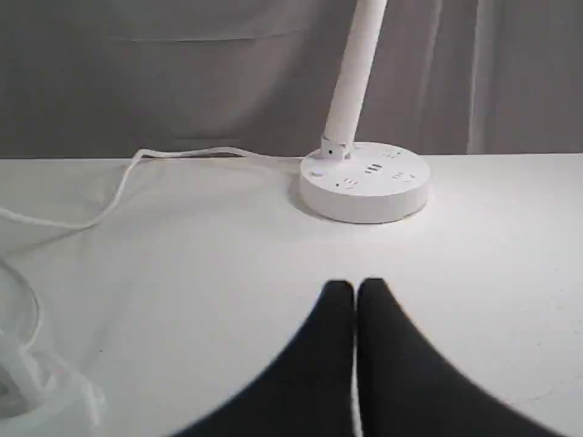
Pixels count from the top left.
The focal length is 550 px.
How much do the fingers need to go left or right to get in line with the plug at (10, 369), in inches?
7.5 to the left
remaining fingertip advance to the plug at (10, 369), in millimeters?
152
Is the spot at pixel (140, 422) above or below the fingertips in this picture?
below
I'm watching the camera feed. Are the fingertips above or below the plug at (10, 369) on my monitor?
above
